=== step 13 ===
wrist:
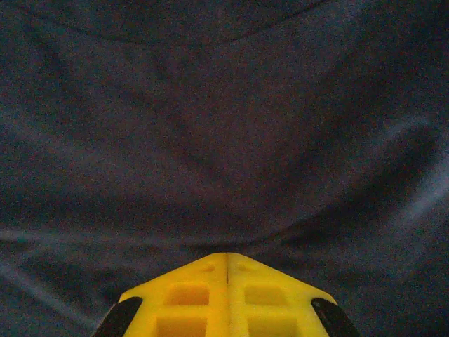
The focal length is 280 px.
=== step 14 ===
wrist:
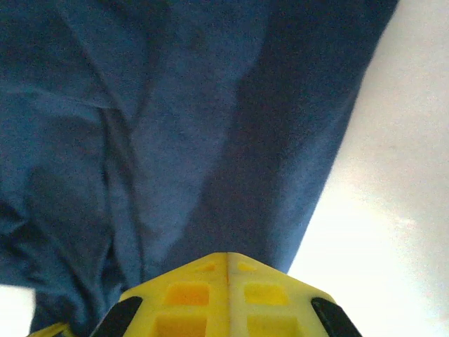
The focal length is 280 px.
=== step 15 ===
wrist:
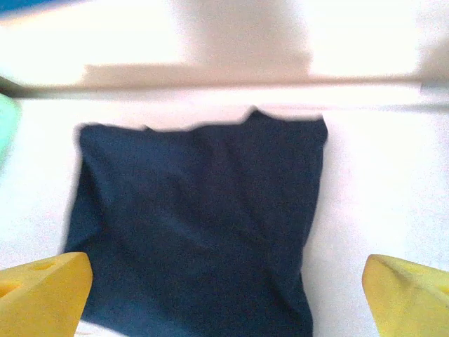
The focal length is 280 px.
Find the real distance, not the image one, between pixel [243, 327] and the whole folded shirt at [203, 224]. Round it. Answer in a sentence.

From pixel [243, 327] to the whole folded shirt at [203, 224] it is 9 centimetres.

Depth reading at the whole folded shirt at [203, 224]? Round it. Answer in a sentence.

From where the picture was taken, the whole folded shirt at [203, 224] is about 25 centimetres away.

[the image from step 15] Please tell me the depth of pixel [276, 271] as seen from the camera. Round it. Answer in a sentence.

In camera coordinates, pixel [276, 271] has a depth of 22 centimetres.

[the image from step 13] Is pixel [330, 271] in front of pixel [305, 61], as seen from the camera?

no

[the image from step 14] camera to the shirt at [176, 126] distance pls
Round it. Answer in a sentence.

In camera coordinates, the shirt at [176, 126] has a depth of 14 centimetres.

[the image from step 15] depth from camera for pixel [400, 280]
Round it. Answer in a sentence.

The image puts pixel [400, 280] at a depth of 8 centimetres.

